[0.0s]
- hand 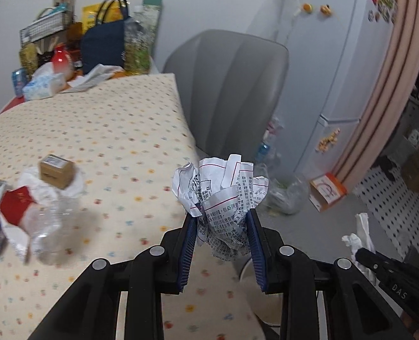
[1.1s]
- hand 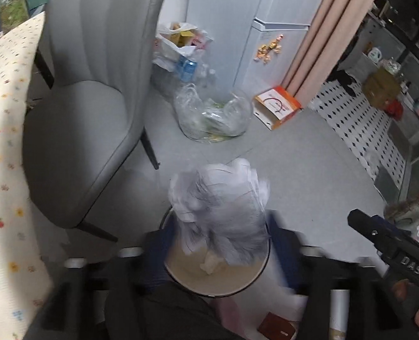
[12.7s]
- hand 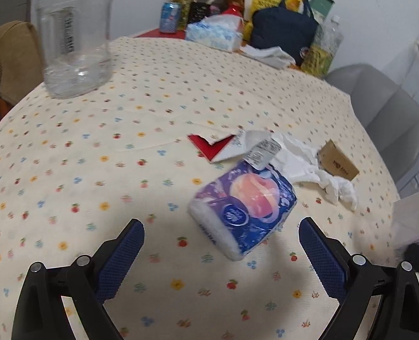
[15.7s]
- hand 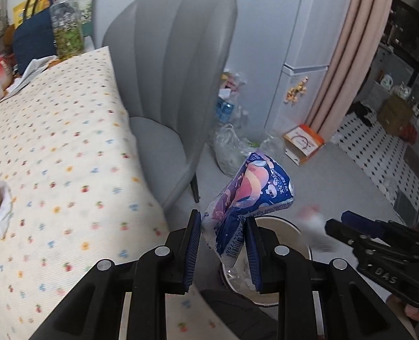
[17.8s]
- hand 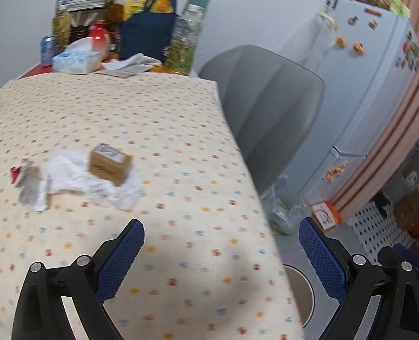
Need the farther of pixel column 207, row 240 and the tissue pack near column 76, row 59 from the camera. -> The tissue pack near column 76, row 59 is farther.
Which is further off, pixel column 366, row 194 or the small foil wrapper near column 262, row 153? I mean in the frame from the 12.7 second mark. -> Pixel column 366, row 194 is further away.
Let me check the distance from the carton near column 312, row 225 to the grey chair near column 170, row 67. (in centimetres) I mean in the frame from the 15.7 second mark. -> approx 54.7 centimeters
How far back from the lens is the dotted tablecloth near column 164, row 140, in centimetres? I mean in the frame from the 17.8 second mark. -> Around 30.1 centimeters.
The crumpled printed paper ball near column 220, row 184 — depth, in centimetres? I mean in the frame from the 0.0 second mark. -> Its depth is about 11.6 centimeters.
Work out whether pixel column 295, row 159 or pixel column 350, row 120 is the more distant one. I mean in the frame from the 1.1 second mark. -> The more distant is pixel column 350, row 120.
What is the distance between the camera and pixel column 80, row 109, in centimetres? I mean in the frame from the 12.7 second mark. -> Looks like 20.3 centimeters.
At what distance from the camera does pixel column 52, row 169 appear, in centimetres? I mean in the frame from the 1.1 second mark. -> Around 37.2 centimeters.
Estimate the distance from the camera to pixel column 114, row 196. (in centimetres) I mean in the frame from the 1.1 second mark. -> I'd say 79.9 centimeters.
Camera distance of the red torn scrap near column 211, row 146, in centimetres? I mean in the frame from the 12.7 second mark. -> Close to 19.2 centimeters.
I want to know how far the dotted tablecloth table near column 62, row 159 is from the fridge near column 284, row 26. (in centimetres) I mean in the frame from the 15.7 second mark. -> Straight line: 91.3 centimeters.
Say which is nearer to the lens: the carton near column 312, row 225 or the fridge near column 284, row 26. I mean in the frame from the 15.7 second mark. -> The carton is in front.
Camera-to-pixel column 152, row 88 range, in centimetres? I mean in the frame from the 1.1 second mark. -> The camera is 112.4 centimeters from pixel column 152, row 88.
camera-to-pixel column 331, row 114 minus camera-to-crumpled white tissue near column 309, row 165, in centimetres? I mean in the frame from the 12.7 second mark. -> That's about 14.4 centimeters.
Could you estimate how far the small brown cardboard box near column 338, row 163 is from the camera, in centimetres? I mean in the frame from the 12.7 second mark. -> Estimated at 17.9 centimeters.
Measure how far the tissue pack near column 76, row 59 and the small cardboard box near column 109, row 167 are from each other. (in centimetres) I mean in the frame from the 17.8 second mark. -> Roughly 42.9 centimeters.
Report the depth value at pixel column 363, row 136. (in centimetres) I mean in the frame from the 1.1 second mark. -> Pixel column 363, row 136 sits about 127.8 centimeters away.
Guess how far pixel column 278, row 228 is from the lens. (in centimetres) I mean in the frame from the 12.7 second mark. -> Estimated at 15.1 centimeters.
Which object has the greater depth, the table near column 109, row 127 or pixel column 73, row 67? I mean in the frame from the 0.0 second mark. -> I'd go with pixel column 73, row 67.
